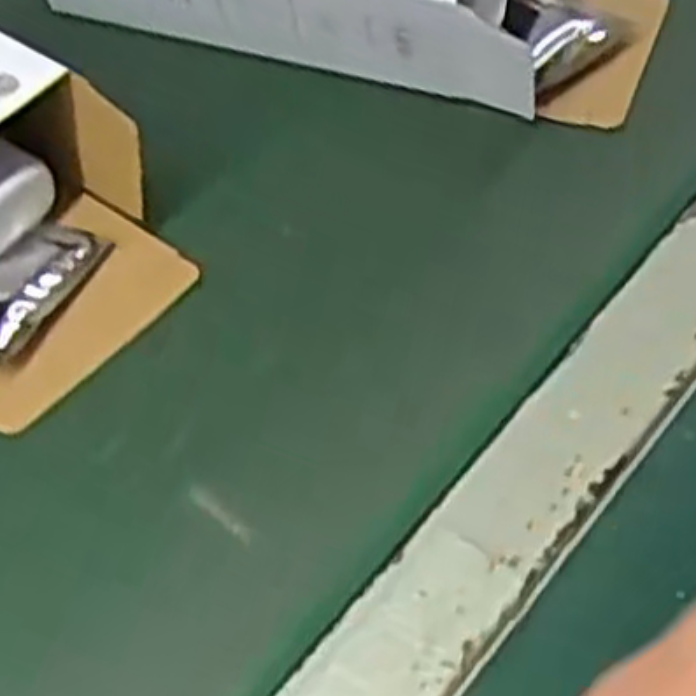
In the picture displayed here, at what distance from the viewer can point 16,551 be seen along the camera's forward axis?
0.42 meters

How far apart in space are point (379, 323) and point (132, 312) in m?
0.09

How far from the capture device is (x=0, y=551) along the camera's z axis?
1.386 ft

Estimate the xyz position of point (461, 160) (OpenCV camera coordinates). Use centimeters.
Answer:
(4.6, -7.5, 50.6)

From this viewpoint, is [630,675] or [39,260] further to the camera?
[39,260]

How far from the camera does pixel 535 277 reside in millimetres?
461

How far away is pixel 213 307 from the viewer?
45.9 cm

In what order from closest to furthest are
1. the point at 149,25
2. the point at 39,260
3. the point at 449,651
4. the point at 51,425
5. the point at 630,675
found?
the point at 630,675
the point at 449,651
the point at 51,425
the point at 39,260
the point at 149,25

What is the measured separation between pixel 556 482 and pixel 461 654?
67mm

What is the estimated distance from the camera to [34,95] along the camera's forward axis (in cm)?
45.5

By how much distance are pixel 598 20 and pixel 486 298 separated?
0.512 ft

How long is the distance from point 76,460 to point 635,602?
190 mm

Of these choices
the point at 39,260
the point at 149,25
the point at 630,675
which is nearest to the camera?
the point at 630,675

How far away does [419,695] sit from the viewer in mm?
347

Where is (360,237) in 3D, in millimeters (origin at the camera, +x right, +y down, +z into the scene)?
(5, -41, 477)

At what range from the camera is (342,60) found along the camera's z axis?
522 millimetres

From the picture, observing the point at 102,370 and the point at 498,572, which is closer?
the point at 498,572

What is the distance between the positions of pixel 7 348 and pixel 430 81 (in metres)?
0.20

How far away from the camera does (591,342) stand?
1.373ft

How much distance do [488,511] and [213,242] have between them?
0.16m

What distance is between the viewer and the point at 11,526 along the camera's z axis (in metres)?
0.42

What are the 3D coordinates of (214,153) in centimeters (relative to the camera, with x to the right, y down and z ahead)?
(-5.1, -7.4, 49.4)

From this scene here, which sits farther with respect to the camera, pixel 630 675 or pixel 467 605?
pixel 467 605
